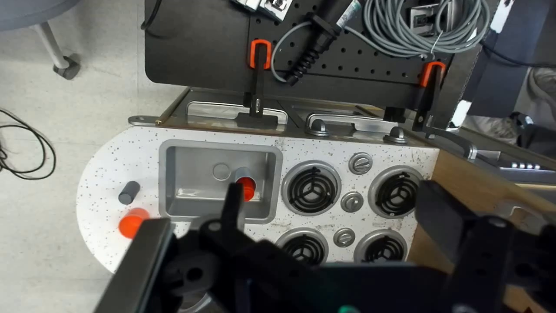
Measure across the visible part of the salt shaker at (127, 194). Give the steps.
Actual span ≈ 5.3 cm
Edges: (122, 203), (136, 181)
Span in the image = √((136 − 122)² + (203 − 181)²) = 26 px
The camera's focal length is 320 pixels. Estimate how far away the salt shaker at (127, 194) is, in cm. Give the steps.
Depth = focal length × actual span ÷ span in the image = 320 × 5.3 ÷ 26 = 65.2 cm
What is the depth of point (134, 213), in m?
0.64
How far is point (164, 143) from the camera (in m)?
0.63
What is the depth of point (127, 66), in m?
1.08
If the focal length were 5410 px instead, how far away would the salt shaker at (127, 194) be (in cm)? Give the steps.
Depth = focal length × actual span ÷ span in the image = 5410 × 5.3 ÷ 26 = 1102.8 cm
